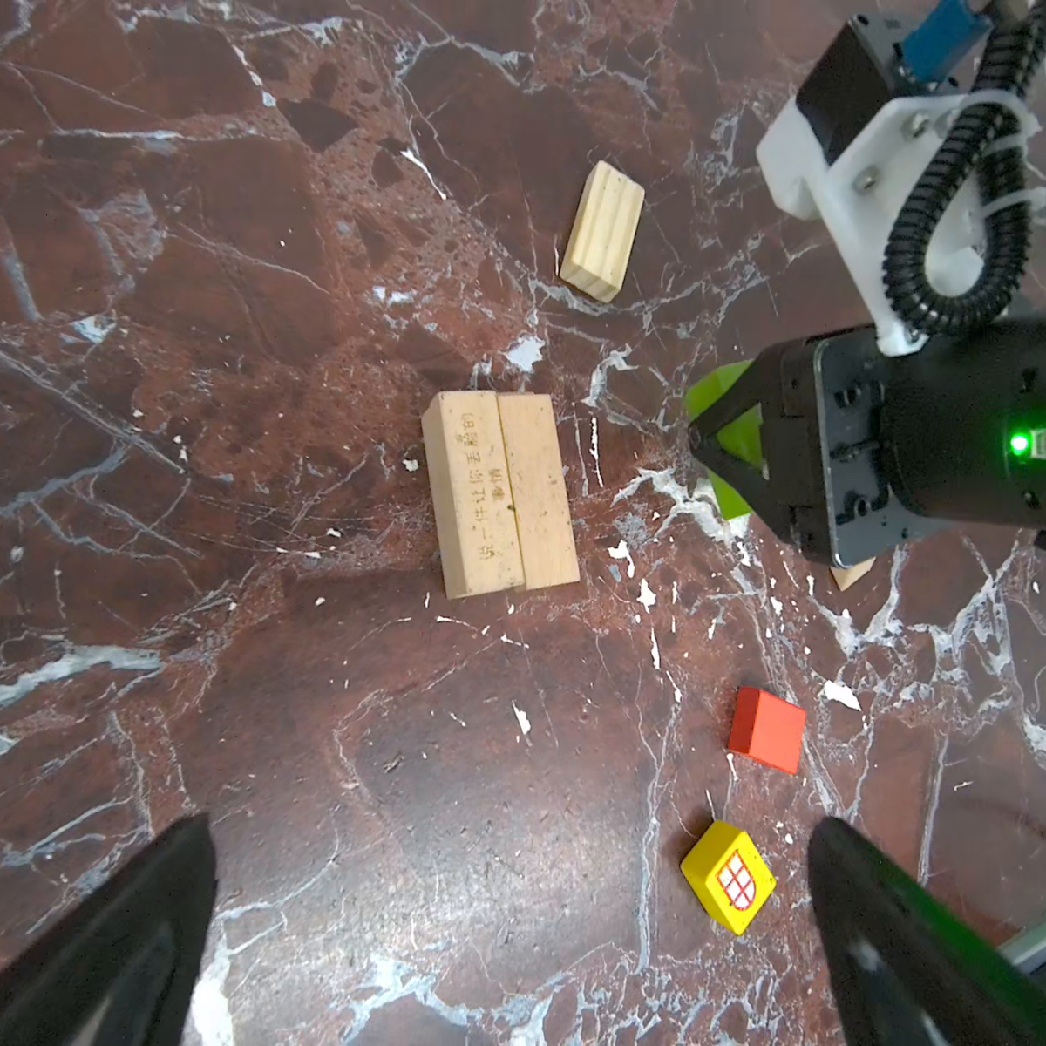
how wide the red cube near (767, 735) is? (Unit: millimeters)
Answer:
approx. 35 millimeters
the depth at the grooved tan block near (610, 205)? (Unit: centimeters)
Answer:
approx. 29.7 centimeters
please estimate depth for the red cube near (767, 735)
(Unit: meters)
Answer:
approx. 0.283 meters
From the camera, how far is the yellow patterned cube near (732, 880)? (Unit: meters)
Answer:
approx. 0.259 meters
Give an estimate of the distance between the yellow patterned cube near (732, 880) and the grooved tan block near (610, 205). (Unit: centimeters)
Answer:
approx. 30.4 centimeters
